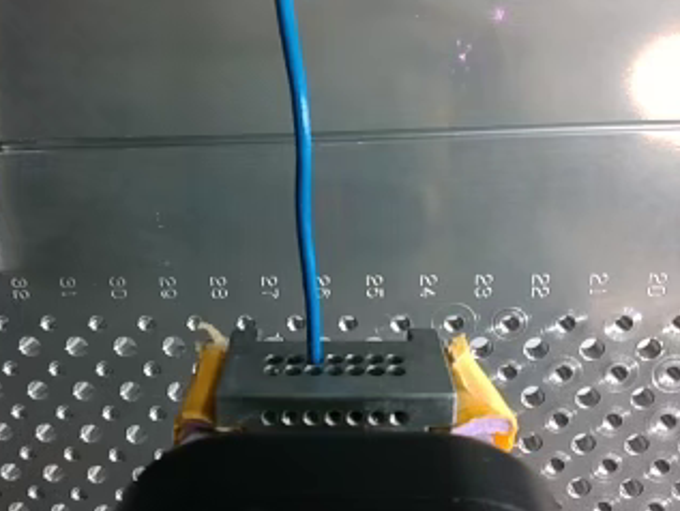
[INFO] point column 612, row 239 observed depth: 23.0 centimeters
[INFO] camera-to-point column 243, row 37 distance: 22.0 centimeters
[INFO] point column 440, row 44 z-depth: 21.6 centimeters
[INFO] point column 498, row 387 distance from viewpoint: 24.9 centimeters
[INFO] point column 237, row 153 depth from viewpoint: 23.2 centimeters
